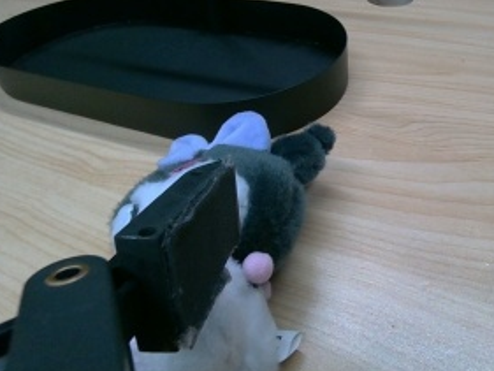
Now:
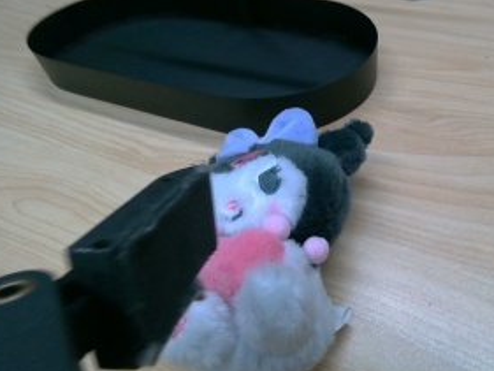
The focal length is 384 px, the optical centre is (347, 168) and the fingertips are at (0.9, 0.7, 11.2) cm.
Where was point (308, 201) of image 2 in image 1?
[249, 212]
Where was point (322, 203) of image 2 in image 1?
[266, 214]
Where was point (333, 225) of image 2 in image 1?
[280, 239]
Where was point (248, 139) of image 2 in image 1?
[195, 146]
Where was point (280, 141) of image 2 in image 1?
[224, 146]
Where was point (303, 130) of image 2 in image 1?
[254, 135]
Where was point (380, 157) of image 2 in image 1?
[347, 164]
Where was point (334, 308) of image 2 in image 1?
[282, 333]
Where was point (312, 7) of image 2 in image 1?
[283, 13]
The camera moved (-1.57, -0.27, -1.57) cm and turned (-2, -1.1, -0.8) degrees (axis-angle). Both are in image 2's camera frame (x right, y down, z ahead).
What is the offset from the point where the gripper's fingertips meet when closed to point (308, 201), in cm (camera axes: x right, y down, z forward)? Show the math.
In image 1: (249, 212)
Lens distortion: small
With the camera's turn undone = (249, 212) rotated by (2, 1.1, 0.8) degrees = (257, 197)
Parallax in x = 257 − 308 = -51 px
Pixels from centre = 257 − 347 = -90 px
Depth = (focal length × move right − pixels from centre × move ahead) / parallax = (384 × (-1.57) − (-90) × (-1.57)) / (-51) = (-602.88 − 141.3) / (-51) = -744.18 / (-51) = 14.6 cm
Right of the camera = (x − centre x) × depth / focal length = (308 − 347) × 14.6 / 384 = -1.5 cm
Down from the camera = (y − centre y) × depth / focal length = (201 − 168) × 14.6 / 384 = 1.3 cm
Offset = (right, down, depth) − fingertips = (-1.5, 1.3, 14.6) − (0.9, 0.7, 11.2) = (-2.4, 0.6, 3.4) cm
Between the fingers? no
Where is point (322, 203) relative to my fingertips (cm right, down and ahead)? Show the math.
In image 1: (266, 214)
Lens distortion: small
With the camera's turn undone = (266, 214) rotated by (2, 1.1, 0.8) degrees = (273, 199)
Parallax in x = 273 − 322 = -49 px
Pixels from centre = 273 − 347 = -74 px
Depth = (focal length × move right − pixels from centre × move ahead) / parallax = (384 × (-1.57) − (-74) × (-1.57)) / (-49) = (-602.88 − 116.18) / (-49) = -719.06 / (-49) = 14.7 cm
Right of the camera = (x − centre x) × depth / focal length = (322 − 347) × 14.7 / 384 = -1.0 cm
Down from the camera = (y − centre y) × depth / focal length = (203 − 168) × 14.7 / 384 = 1.3 cm
Offset = (right, down, depth) − fingertips = (-1.0, 1.3, 14.7) − (0.9, 0.7, 11.2) = (-1.9, 0.6, 3.5) cm
Between the fingers? no
